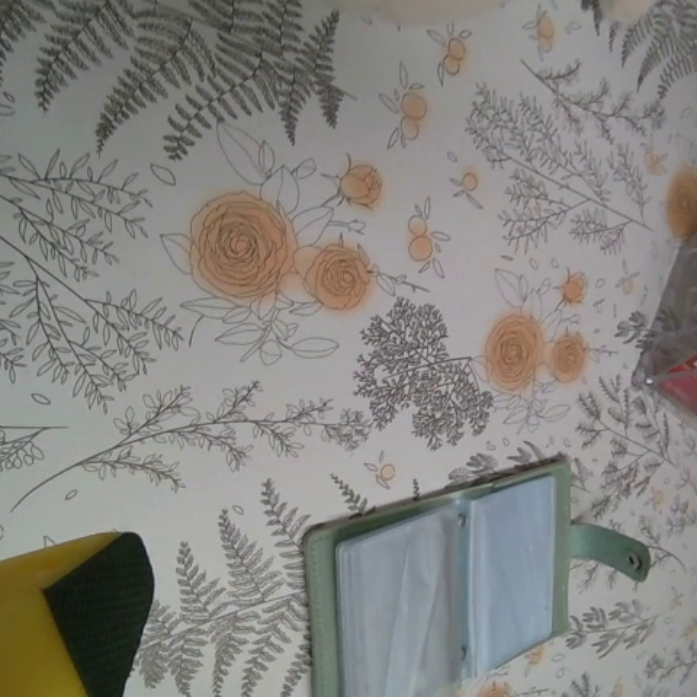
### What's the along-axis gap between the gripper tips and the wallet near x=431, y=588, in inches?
~4.7 inches.

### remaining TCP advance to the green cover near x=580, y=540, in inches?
~7.0 inches.

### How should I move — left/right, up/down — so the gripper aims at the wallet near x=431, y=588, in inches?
Right: 0.3 inches and down: 5.7 inches.

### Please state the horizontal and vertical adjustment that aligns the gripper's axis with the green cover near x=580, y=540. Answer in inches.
Right: 3.8 inches and down: 6.8 inches.

